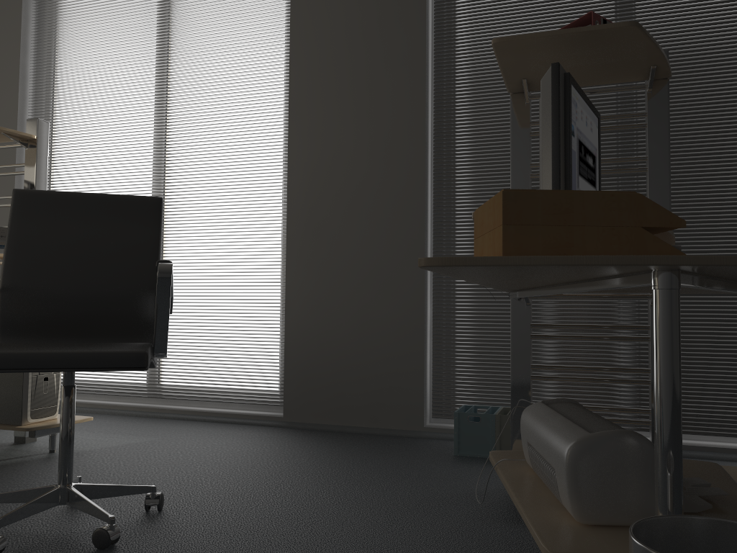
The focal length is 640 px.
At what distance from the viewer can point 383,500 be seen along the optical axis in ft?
7.16

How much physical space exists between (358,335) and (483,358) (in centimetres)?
67

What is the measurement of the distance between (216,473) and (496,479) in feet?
3.60

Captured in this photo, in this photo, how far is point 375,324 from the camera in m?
3.40

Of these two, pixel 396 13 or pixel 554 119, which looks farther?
pixel 396 13

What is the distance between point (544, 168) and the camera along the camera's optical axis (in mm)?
1706

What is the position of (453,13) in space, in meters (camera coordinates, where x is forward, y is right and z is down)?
(3.43, 0.45, -1.41)

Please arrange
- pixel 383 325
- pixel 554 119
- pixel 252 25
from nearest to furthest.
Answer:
pixel 554 119, pixel 383 325, pixel 252 25

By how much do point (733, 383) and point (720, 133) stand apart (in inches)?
45.6

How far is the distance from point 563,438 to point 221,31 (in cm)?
352

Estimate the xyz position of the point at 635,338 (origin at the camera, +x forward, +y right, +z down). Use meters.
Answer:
(2.22, 0.93, 0.21)

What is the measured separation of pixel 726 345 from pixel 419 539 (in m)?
1.92

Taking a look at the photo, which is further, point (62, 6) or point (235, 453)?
point (62, 6)

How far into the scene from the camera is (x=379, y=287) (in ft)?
11.2

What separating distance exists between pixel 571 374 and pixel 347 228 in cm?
138

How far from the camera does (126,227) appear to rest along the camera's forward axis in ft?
7.24

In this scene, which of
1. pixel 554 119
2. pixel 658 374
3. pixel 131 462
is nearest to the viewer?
pixel 658 374

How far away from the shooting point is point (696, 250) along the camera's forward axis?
299cm

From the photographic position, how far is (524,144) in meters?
2.36

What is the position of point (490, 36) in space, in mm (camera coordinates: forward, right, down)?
(3355, 641, -1262)

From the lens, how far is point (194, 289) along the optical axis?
3833mm

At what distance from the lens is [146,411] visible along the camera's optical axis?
12.5 feet

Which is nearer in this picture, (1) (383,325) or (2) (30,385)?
(2) (30,385)
